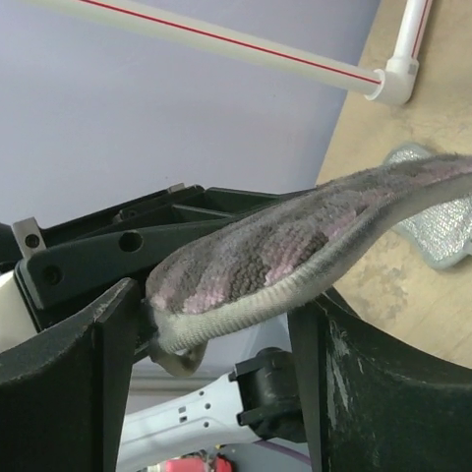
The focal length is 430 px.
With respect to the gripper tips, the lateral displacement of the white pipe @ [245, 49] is 1 inch right.
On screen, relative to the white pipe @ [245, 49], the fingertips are lower.
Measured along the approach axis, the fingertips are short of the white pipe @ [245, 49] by 13 inches.
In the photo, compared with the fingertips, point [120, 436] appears lower.
